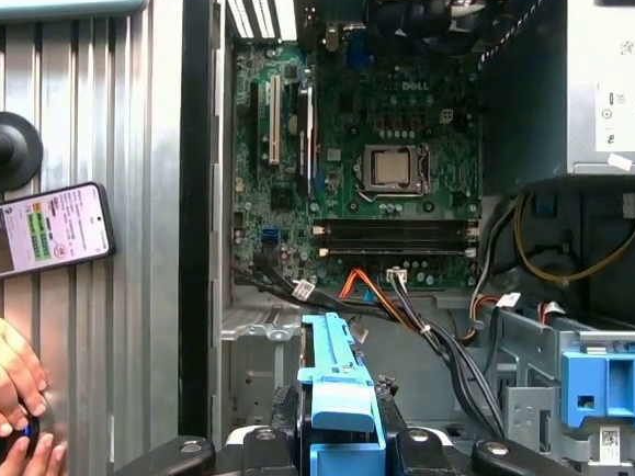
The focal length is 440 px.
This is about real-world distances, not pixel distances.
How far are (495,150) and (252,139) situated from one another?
0.772ft

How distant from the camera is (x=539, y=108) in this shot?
0.332 meters

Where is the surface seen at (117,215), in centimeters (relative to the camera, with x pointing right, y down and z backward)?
(-20.9, -2.4, -44.8)

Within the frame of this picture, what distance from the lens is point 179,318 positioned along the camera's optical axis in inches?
10.86

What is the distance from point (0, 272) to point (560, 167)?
1.716 feet

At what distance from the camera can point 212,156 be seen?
281mm

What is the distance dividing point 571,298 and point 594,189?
11.7cm

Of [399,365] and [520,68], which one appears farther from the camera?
[399,365]

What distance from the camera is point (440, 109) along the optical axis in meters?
0.433

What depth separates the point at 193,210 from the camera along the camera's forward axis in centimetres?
27.6

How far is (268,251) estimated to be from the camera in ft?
1.407

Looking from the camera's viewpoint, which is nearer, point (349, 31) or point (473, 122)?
point (349, 31)

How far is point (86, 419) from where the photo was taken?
0.450 m

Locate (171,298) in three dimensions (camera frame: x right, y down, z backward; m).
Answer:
(-0.152, 0.063, -0.448)

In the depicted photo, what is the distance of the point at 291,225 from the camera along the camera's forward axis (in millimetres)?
433

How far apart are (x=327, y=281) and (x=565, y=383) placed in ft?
0.715

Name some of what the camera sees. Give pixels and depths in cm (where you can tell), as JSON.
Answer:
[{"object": "disk", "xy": [335, 376]}, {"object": "tabletop", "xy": [143, 318], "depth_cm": 44.8}, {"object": "phone", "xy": [34, 231], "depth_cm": 43.8}, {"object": "open computer case", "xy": [271, 367]}]

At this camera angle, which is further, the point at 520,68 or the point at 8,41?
the point at 8,41
